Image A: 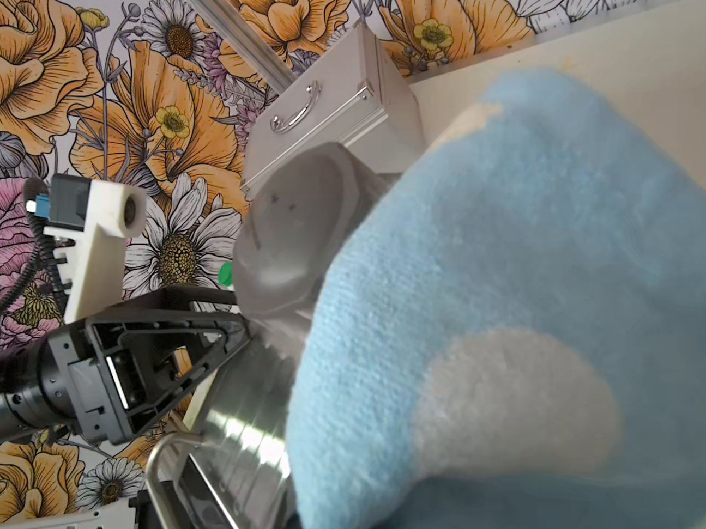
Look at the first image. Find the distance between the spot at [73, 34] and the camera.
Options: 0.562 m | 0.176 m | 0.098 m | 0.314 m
0.562 m
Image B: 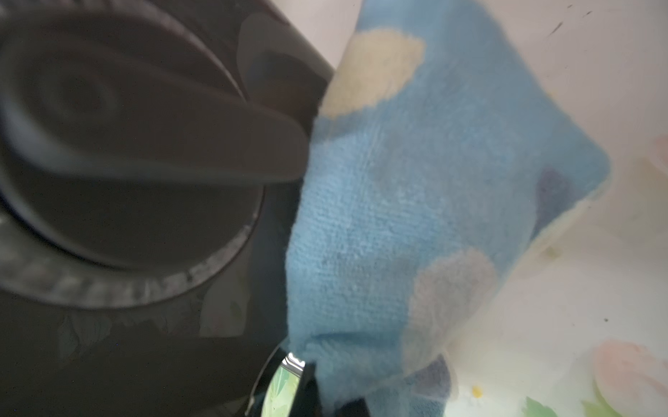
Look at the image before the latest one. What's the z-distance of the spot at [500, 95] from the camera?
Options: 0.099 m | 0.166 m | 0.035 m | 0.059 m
0.099 m
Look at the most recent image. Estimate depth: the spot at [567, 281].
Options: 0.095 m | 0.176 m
0.176 m
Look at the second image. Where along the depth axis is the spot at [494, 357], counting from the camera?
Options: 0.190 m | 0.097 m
0.190 m
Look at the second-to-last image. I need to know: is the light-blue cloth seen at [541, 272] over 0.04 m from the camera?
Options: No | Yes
Yes
